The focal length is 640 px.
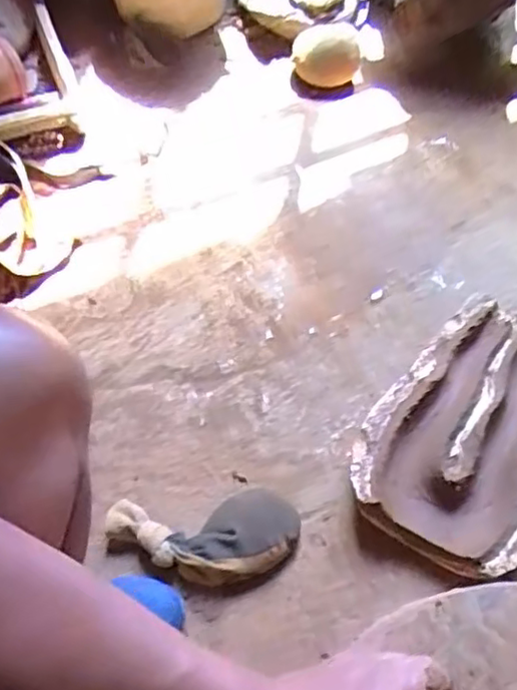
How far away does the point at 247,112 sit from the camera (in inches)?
40.67

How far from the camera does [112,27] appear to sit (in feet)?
3.49

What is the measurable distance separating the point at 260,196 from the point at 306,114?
0.575 ft

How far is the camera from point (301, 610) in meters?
0.74

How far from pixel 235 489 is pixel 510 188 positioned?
25.00 inches

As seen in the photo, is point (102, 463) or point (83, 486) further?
point (102, 463)

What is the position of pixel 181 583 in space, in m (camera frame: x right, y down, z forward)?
(-0.087, 0.275, 0.729)

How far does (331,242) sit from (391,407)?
27.7 centimetres

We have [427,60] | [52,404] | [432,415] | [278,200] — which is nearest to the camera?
[52,404]

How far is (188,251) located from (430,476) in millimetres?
471

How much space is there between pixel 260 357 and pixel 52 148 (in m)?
0.45

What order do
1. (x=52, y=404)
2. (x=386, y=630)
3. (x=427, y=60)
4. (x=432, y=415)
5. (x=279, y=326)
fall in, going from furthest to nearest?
1. (x=427, y=60)
2. (x=279, y=326)
3. (x=432, y=415)
4. (x=386, y=630)
5. (x=52, y=404)

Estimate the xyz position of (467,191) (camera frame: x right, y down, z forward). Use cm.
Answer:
(32.4, -23.5, 99.0)

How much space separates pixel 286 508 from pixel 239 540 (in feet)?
0.21

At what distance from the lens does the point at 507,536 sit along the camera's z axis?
704mm

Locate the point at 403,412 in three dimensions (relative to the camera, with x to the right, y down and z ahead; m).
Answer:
(0.179, 0.084, 0.774)

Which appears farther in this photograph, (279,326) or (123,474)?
(279,326)

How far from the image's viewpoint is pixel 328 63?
1049 mm

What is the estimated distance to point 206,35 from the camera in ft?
3.50

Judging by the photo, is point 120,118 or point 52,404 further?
point 120,118

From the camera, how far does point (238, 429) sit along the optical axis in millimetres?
820

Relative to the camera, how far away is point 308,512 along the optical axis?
77.4 centimetres

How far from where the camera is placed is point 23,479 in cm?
39.3
